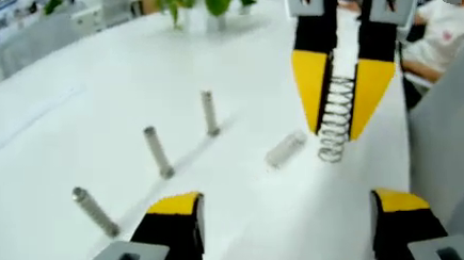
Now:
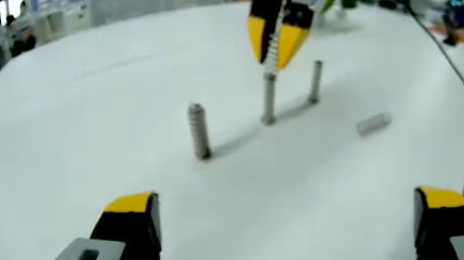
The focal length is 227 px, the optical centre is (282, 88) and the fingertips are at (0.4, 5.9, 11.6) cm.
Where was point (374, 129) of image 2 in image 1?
[289, 154]
